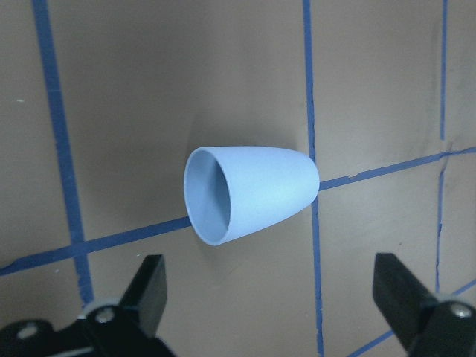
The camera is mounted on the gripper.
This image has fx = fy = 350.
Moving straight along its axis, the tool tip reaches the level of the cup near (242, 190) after 9.9 cm.
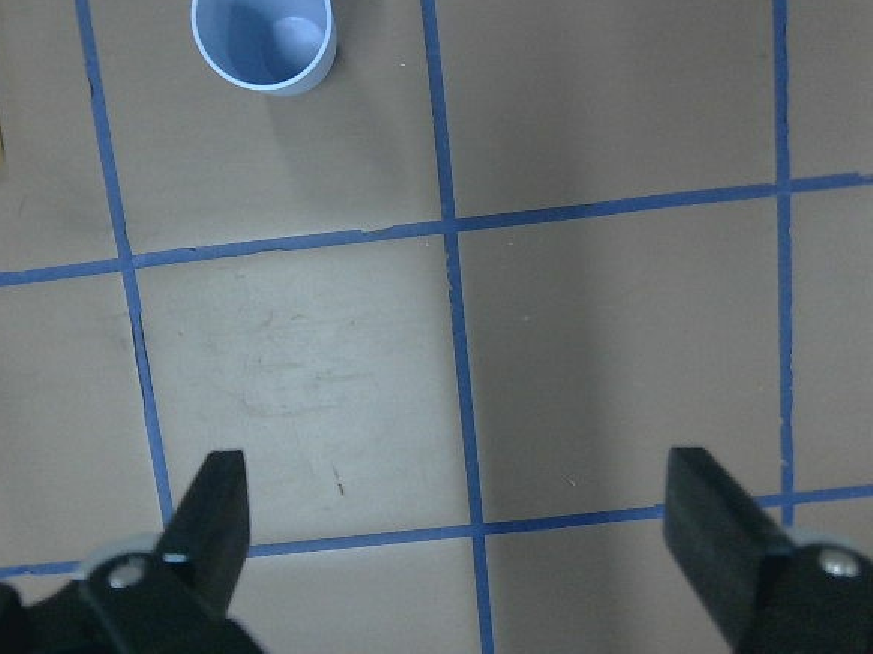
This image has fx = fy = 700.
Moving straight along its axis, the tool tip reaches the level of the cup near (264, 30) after 36.0 cm.
